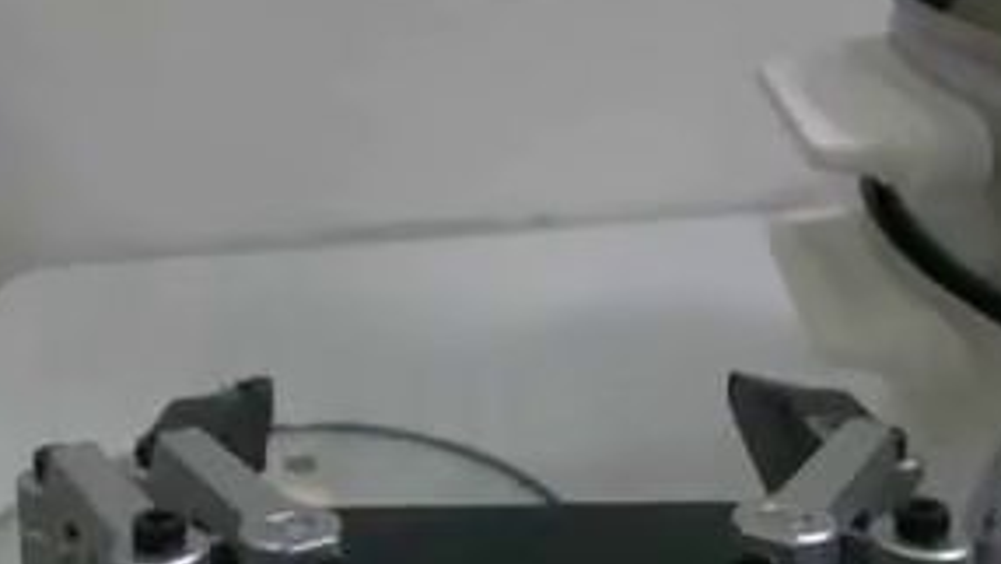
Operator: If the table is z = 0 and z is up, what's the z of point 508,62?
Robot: It's 4.1 in up.
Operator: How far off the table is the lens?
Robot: The camera is at 12.2 in.
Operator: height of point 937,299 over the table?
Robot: It's 5.8 in up.
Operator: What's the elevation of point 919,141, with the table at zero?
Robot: It's 7.7 in up.
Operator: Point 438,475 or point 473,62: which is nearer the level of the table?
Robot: It's point 438,475.
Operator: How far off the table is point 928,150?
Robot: It's 7.6 in up.
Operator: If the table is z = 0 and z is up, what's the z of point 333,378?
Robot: It's 0.0 in up.
